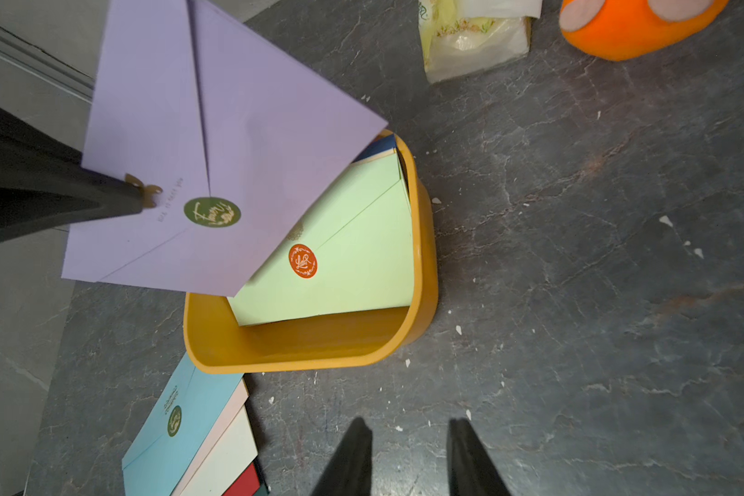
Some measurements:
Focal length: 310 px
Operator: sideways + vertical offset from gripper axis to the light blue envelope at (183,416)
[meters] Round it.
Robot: Shift 0.27 m to the left and 0.23 m down.
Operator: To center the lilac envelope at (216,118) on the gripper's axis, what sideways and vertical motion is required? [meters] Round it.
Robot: To line the gripper up with the lilac envelope at (216,118) in its own frame, it should move 0.09 m to the left and 0.08 m up.
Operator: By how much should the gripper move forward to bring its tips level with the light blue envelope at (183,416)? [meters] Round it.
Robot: About 0.18 m, forward only.
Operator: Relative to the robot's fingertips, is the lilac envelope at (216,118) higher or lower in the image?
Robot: The lilac envelope at (216,118) is higher in the image.
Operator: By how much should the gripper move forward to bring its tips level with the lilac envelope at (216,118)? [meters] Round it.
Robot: About 0.09 m, forward only.
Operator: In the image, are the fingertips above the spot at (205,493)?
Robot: Yes.
